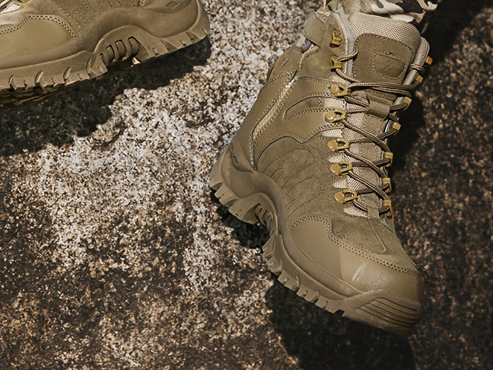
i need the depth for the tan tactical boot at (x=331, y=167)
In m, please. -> 0.954 m
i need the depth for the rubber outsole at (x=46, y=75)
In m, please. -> 0.941 m
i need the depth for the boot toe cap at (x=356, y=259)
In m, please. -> 0.907 m
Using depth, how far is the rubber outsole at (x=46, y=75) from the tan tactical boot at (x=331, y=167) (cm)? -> 28.4 cm
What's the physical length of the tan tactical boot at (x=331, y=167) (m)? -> 0.288 m
